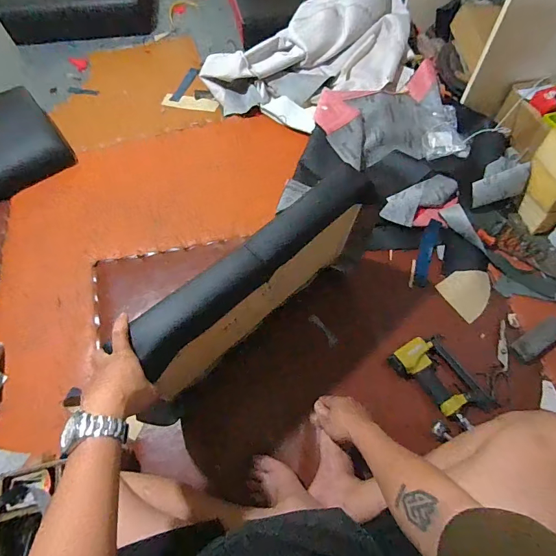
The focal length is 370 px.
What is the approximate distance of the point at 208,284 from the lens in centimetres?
58.6

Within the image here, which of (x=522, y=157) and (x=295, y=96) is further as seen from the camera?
(x=295, y=96)

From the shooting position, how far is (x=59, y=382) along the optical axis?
85.6 centimetres

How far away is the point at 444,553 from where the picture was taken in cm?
40.0

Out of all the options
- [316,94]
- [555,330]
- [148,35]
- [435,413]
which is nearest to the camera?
[435,413]

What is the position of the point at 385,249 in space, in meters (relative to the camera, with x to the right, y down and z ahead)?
(0.289, -0.076, 1.000)

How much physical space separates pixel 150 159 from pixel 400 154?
0.784 m

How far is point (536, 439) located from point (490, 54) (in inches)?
39.16

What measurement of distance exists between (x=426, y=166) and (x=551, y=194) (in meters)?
0.325

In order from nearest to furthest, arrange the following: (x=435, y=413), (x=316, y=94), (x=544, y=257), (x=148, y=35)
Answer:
(x=435, y=413), (x=544, y=257), (x=316, y=94), (x=148, y=35)

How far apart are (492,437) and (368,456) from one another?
0.195 metres

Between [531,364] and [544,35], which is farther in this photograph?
[544,35]

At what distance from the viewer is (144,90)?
1.350 meters

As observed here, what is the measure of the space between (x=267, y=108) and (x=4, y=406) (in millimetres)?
1104

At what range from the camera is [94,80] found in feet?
4.530

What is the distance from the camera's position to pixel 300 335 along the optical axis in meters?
0.877

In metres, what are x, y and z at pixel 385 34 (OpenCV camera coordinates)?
(0.372, -0.846, 1.293)

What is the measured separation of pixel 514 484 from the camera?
1.670 ft

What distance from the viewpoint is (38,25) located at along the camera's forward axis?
4.871 feet

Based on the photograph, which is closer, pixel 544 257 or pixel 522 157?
pixel 544 257

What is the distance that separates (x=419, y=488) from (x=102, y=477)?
0.372 metres

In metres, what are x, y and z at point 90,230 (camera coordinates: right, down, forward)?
(-0.537, -0.136, 1.068)

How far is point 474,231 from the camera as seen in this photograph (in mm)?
953
